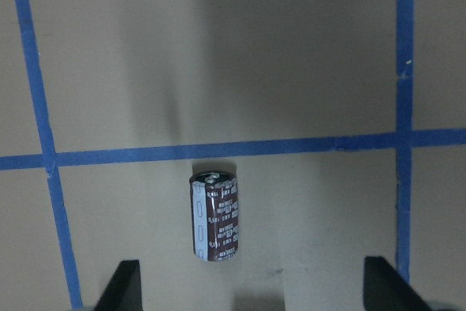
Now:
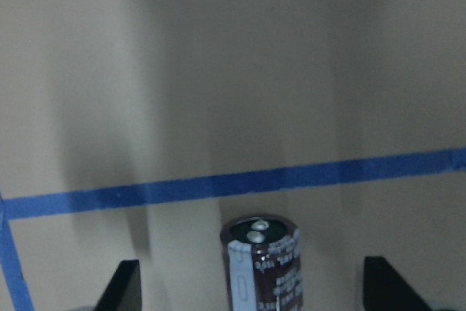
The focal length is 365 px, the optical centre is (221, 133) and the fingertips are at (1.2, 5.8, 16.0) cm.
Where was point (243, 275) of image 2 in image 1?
[200, 201]
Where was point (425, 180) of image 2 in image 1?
[317, 155]
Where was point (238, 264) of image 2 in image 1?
[197, 194]
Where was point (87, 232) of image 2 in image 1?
[108, 178]
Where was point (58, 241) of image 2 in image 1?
[89, 182]
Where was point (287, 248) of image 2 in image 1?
[226, 186]
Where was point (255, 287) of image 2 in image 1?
[206, 208]
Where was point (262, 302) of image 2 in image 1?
[210, 217]
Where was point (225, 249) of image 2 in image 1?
[191, 186]
